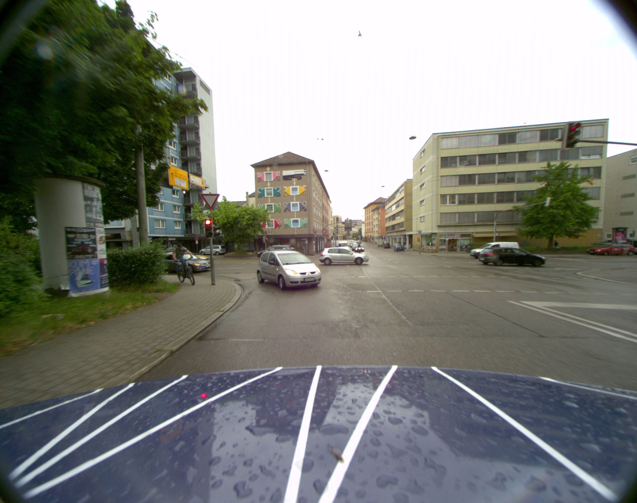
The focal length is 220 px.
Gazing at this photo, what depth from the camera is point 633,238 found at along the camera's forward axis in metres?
34.3

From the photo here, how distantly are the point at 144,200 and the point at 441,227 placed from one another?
3891 centimetres

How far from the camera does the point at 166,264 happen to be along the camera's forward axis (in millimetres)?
8488

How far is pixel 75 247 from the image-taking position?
5.76m

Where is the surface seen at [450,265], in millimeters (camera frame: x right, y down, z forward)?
(10841, 926, 18503)

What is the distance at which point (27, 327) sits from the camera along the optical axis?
382 cm

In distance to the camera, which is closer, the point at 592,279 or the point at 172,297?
the point at 172,297

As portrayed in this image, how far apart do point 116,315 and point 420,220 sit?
150 feet

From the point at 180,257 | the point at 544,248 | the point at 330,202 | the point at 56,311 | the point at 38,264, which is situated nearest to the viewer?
the point at 56,311

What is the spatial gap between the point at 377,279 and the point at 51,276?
11.1m

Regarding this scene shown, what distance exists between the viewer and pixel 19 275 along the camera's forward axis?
13.9 ft

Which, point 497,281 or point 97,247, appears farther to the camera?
point 497,281

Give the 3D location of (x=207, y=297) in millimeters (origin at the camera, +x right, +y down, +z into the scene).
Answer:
(-4048, 1576, 8091)

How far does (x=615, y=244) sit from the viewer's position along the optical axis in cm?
2720

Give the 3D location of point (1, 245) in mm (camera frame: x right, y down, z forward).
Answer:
(-15278, -415, 10722)

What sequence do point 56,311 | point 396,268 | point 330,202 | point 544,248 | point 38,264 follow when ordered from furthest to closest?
point 330,202
point 544,248
point 396,268
point 38,264
point 56,311

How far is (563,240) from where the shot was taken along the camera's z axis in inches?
1372

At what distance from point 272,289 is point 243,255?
79.1 feet

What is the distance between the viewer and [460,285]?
9239 millimetres

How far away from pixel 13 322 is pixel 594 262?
107 feet

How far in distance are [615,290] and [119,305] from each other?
647 inches

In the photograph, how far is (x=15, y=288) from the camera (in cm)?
416

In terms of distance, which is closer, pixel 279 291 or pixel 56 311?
pixel 56 311
